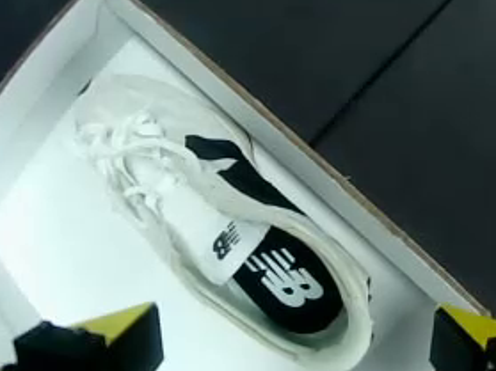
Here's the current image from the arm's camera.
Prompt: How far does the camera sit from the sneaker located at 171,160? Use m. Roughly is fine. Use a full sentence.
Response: The sneaker located at 171,160 sits 0.23 meters from the camera.

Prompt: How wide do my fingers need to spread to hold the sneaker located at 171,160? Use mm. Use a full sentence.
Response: The real-world width of the sneaker located at 171,160 is close to 83 millimeters.

